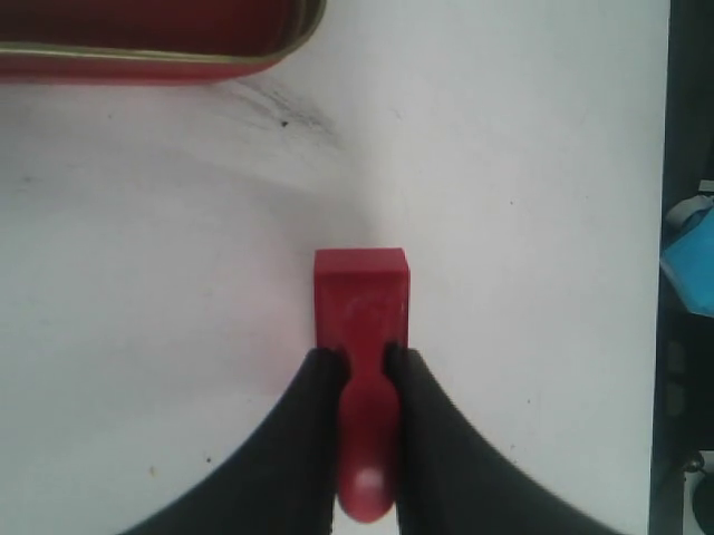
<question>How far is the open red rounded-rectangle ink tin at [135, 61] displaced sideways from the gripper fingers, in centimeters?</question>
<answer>4.0 to the left</answer>
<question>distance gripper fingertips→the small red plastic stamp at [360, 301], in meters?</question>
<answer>0.022</answer>
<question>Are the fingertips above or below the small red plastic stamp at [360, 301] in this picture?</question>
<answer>below</answer>
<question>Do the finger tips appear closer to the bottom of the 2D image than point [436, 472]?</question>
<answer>no</answer>
